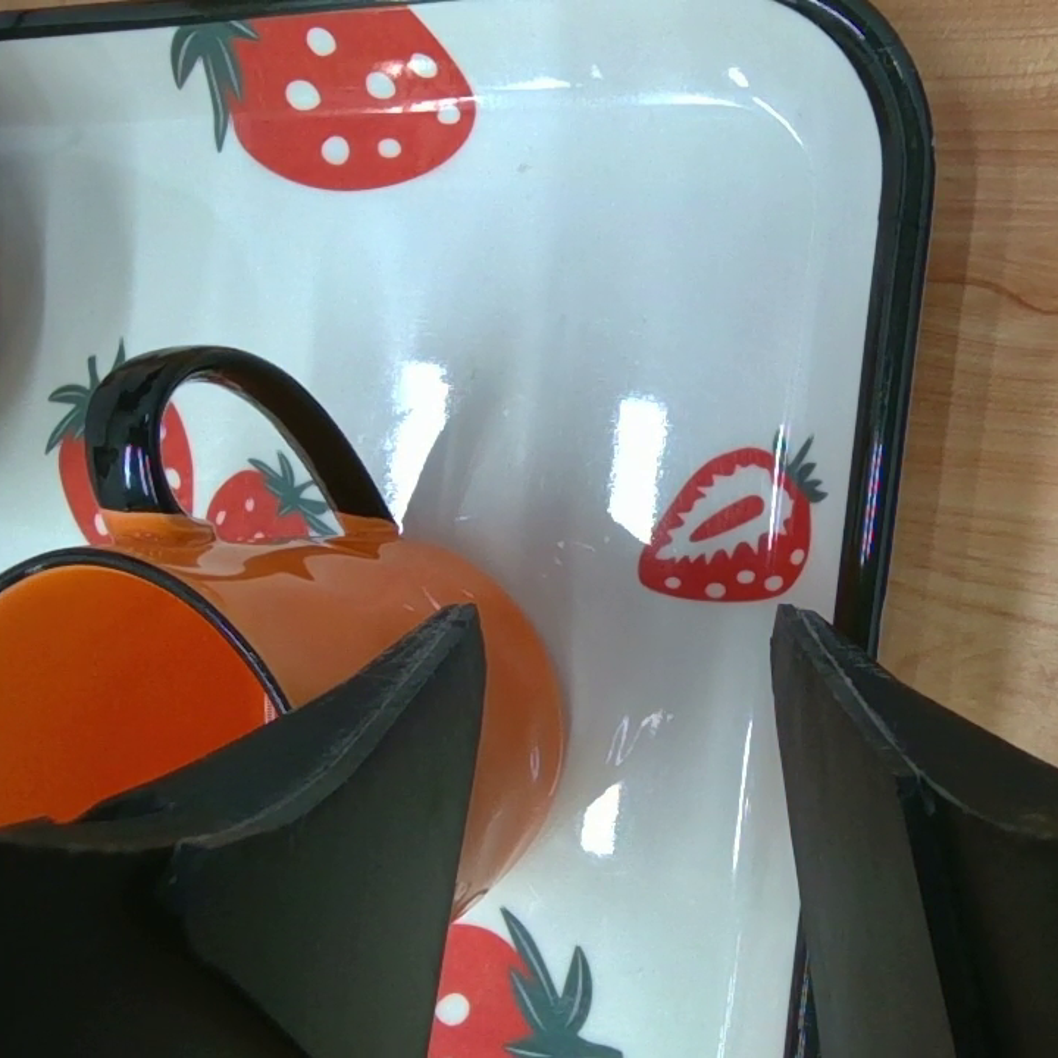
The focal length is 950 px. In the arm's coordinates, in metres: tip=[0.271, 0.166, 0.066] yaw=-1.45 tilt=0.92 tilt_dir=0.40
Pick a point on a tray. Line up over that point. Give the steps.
Tray: at (570, 266)
Going straight down, the gripper lands at: (706, 605)
Gap right in the picture ≈ -0.029 m
Gap up in the picture ≈ 0.072 m
Picture right, in the arm's axes = (cos(yaw), sin(yaw)) = (cos(-1.45), sin(-1.45)) = (0.121, -0.993)
Picture up, in the arm's axes = (-sin(yaw), cos(yaw)) = (0.993, 0.121)
Move = gap right × picture right + gap up × picture up = -0.029 × (0.121, -0.993) + 0.072 × (0.993, 0.121) = (0.068, 0.038) m
New position = tip + move = (0.271, 0.166) + (0.068, 0.038) = (0.339, 0.204) m
Distance to move = √(0.068² + 0.038²) = 0.078 m
Lined up already (within 0.02 m)? 0.078 ≥ 0.02, so no
